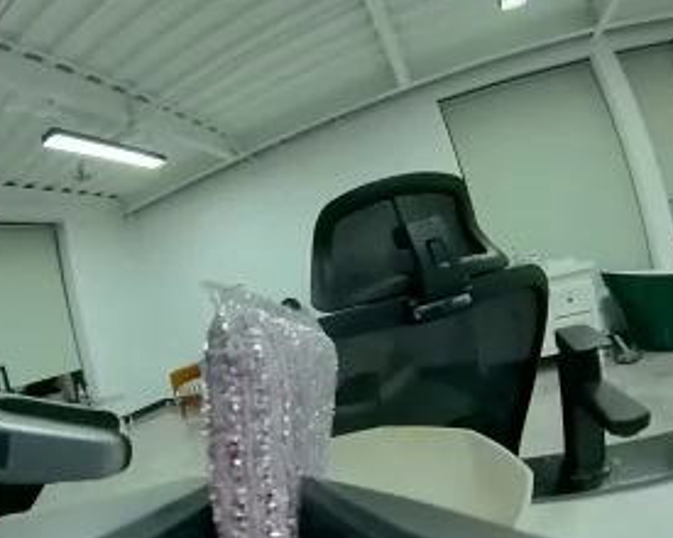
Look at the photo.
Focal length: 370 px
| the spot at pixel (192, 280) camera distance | 13.7 ft. |
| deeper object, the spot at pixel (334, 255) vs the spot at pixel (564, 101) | The spot at pixel (564, 101). |
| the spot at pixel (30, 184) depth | 10.2 ft. |
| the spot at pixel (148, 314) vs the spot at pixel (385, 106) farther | The spot at pixel (148, 314). |
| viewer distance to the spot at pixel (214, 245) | 13.4 ft. |
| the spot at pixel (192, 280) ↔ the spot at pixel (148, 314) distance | 2.9 ft. |
